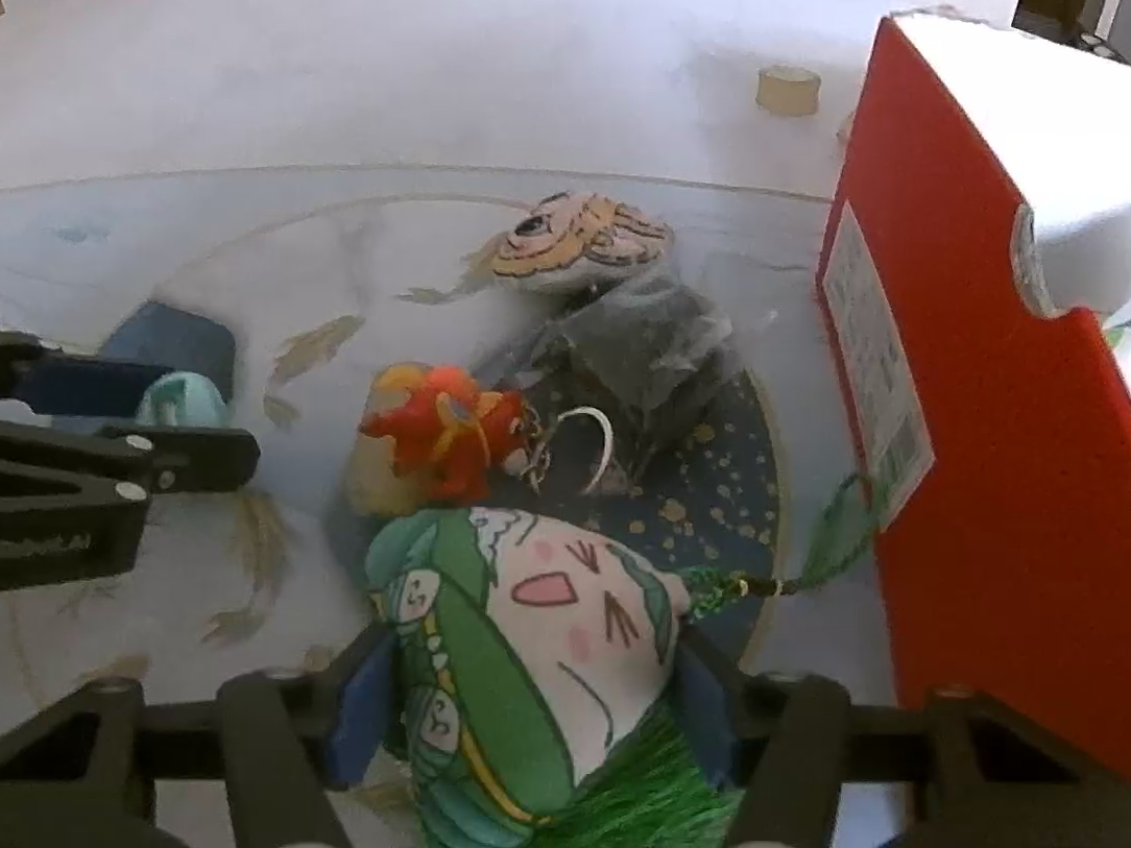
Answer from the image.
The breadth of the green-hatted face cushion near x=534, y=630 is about 5 cm.
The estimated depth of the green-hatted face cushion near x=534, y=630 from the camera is 13 cm.
